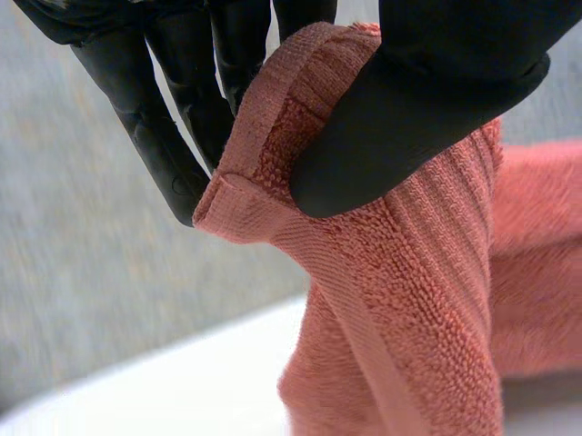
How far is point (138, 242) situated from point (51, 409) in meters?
0.269

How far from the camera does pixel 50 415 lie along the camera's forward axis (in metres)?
0.495

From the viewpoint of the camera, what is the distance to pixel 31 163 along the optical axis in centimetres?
55.7

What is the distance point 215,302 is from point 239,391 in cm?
25.1

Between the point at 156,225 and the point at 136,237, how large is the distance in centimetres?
3.8

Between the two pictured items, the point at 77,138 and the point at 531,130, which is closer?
the point at 77,138

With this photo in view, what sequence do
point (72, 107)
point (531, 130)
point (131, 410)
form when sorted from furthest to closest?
point (531, 130) → point (72, 107) → point (131, 410)

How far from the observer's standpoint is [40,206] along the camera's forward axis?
1.845ft

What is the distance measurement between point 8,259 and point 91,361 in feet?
0.682

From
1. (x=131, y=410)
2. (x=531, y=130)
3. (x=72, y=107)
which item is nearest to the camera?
(x=131, y=410)

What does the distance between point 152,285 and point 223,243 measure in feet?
0.452

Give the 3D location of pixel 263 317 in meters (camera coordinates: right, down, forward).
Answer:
(-0.050, 0.170, 0.626)

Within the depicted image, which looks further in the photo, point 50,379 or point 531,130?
point 531,130

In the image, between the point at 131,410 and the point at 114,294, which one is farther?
the point at 114,294

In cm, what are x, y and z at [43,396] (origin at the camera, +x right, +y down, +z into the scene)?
(-39.9, 28.2, 56.8)

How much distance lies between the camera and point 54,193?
56.6 cm

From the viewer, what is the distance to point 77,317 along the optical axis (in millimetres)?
579

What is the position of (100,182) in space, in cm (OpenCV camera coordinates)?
(-31.3, -6.4, 58.1)

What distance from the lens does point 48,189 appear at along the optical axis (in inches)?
22.21

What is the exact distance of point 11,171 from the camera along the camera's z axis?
0.551 meters

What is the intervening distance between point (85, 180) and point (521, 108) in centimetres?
88.1

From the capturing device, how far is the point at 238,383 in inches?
16.37

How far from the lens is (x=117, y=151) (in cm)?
58.6
